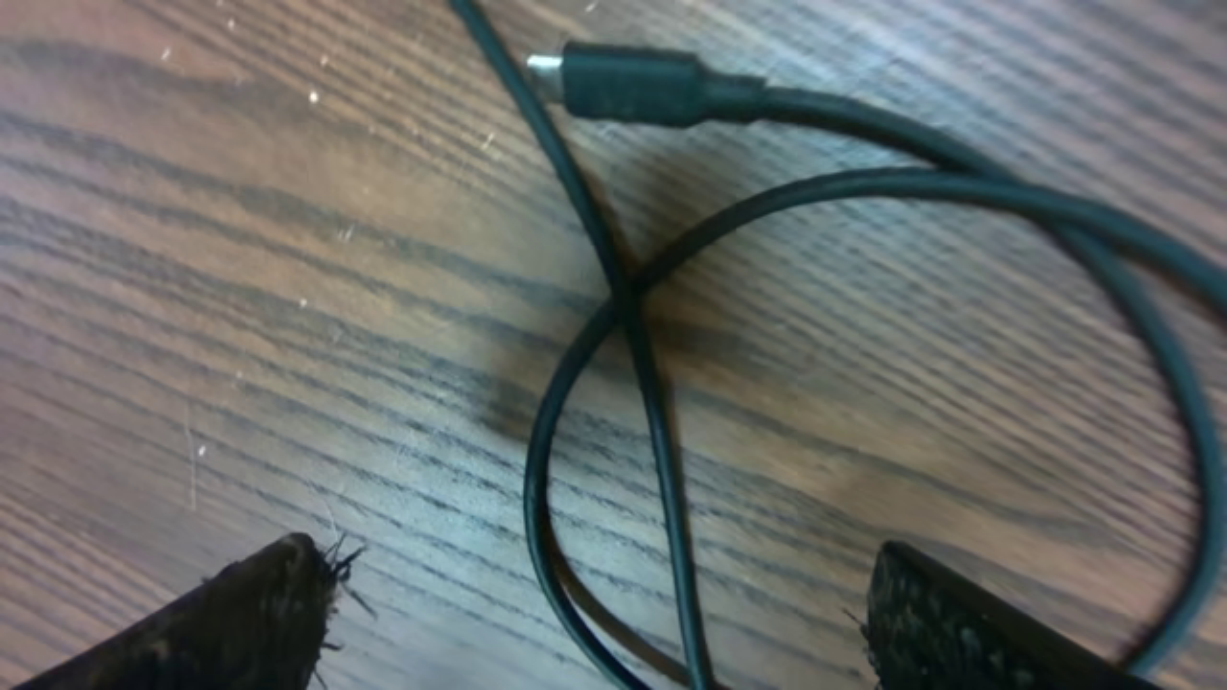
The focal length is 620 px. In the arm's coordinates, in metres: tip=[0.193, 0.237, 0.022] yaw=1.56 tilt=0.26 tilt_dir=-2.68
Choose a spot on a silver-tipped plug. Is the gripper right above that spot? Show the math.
Silver-tipped plug: at (543, 64)
Going straight down, the gripper lands at: (627, 480)
Offset right in the picture: about -0.016 m
Offset up in the picture: about 0.081 m
Picture right, in the arm's axes = (cos(yaw), sin(yaw)) = (cos(1.56), sin(1.56)) = (0.011, 1.000)
Picture up, in the arm's axes = (-sin(yaw), cos(yaw)) = (-1.000, 0.011)
Move = offset right * picture right + offset up * picture up = -0.016 * (0.011, 1.000) + 0.081 * (-1.000, 0.011) = (-0.081, -0.015) m
New position = tip + move = (0.193, 0.237) + (-0.081, -0.015) = (0.112, 0.222) m
Distance to move = sqrt((-0.081)^2 + (-0.015)^2) = 0.082 m
Lined up (within 0.02 m)? 0.082 >= 0.02, so no
